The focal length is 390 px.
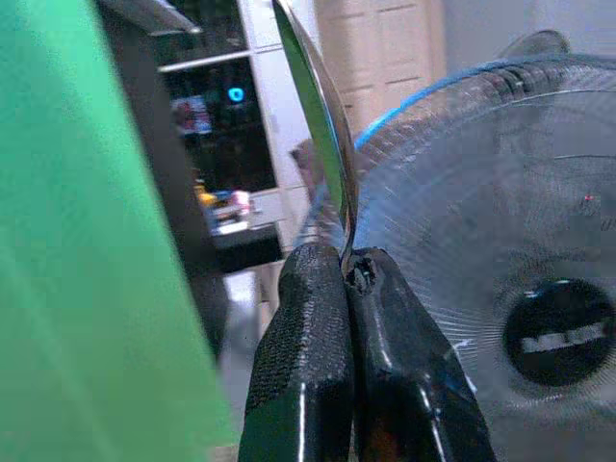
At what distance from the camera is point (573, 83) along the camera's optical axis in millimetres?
249

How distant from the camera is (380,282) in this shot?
7.6 cm

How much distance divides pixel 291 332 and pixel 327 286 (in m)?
0.013

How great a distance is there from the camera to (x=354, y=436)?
65 mm

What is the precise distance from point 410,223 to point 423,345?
8.48 inches

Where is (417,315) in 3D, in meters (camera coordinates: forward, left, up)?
(0.069, -0.018, -0.015)

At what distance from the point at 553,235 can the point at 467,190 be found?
2.59 inches

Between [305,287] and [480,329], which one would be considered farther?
[480,329]

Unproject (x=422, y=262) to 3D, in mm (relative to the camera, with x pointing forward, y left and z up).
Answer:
(270, -76, -22)

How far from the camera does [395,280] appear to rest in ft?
0.254

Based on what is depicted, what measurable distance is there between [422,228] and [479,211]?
0.132 feet

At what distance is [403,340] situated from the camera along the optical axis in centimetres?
6.1

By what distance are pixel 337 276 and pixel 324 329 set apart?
1.7 centimetres

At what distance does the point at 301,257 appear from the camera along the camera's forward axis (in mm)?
84

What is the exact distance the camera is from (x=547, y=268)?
26.8 cm

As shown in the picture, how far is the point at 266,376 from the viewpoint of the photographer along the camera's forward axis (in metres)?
0.062

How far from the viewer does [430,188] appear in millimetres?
267

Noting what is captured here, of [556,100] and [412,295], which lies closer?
[412,295]

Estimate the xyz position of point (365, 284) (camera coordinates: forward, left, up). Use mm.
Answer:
(76, -10, -11)

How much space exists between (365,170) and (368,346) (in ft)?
0.707

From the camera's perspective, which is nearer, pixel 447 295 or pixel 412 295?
pixel 412 295
